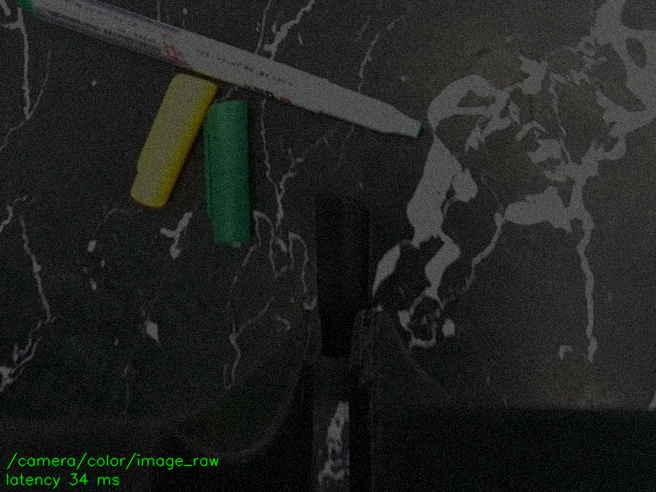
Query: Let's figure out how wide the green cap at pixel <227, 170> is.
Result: My estimate is 0.013 metres.
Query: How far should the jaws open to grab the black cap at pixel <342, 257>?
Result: Somewhere near 0.013 metres.
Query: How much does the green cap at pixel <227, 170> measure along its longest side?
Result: Around 0.042 metres, longest side.
